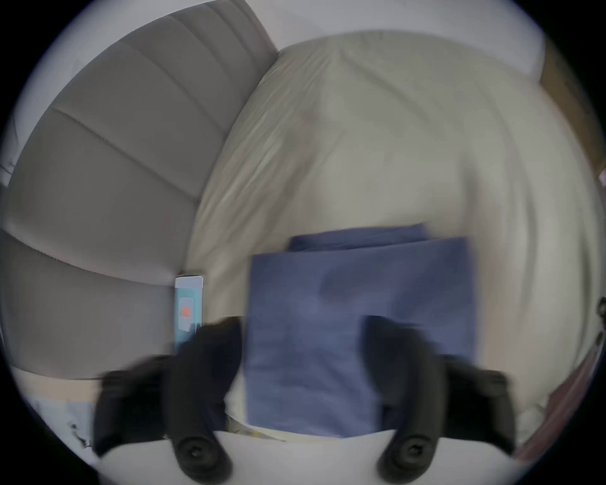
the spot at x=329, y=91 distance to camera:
0.261 m
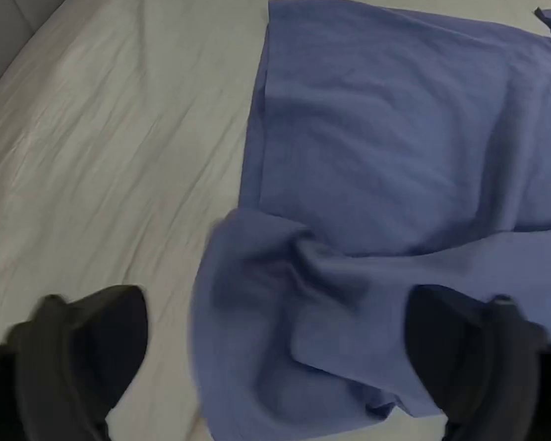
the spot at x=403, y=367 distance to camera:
0.137 m
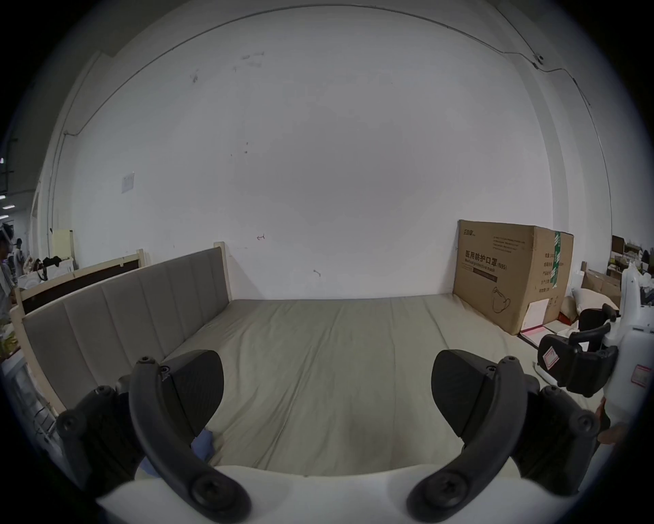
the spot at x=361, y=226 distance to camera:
1.088 m
